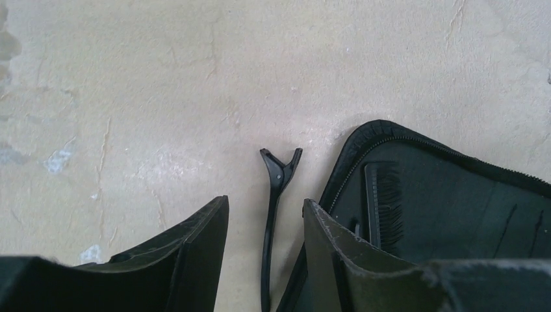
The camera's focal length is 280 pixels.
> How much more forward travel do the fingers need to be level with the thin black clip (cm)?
3.5
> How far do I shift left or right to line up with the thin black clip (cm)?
right: 0.8
